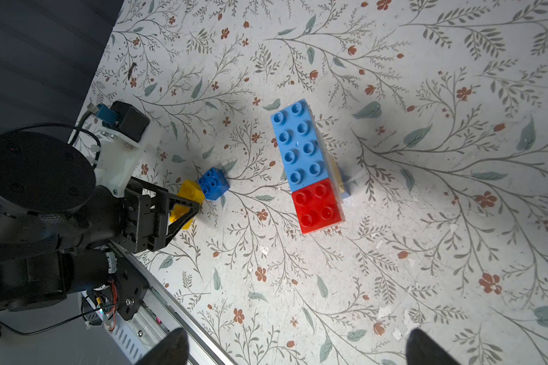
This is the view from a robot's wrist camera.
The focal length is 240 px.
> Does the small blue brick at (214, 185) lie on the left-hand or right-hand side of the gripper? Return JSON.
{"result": "left"}
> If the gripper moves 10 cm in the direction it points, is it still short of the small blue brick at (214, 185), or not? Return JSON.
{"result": true}
